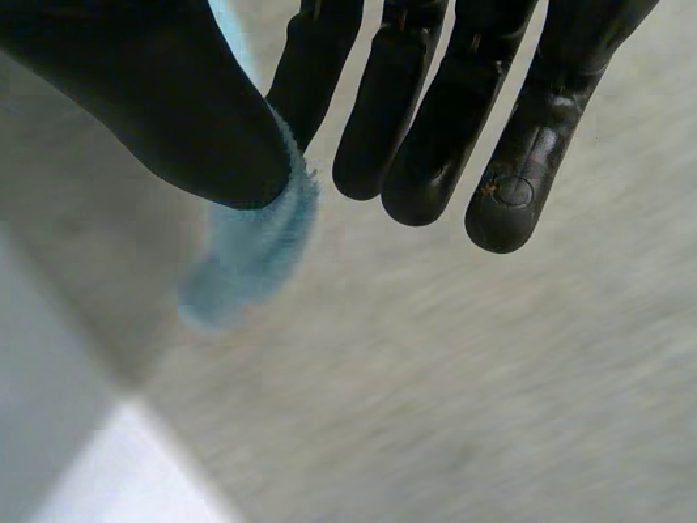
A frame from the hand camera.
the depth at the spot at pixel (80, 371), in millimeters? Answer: 569 millimeters
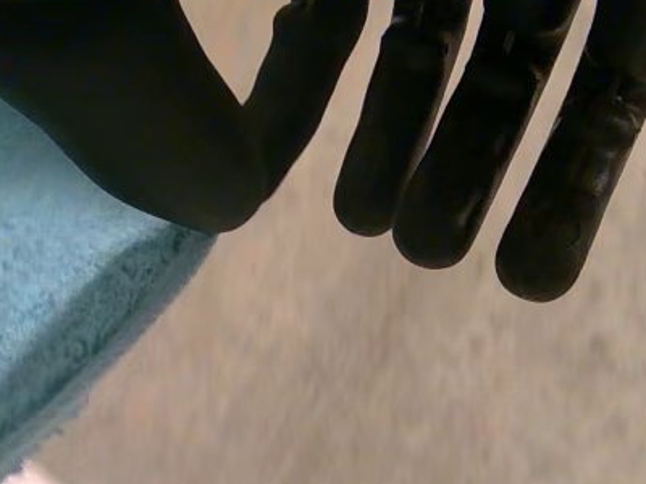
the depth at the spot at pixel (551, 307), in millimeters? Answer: 558 millimeters
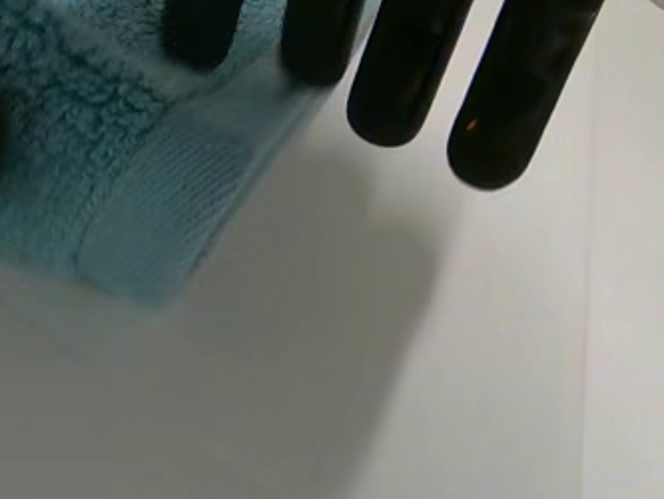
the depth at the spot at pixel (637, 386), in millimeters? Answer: 204 millimeters
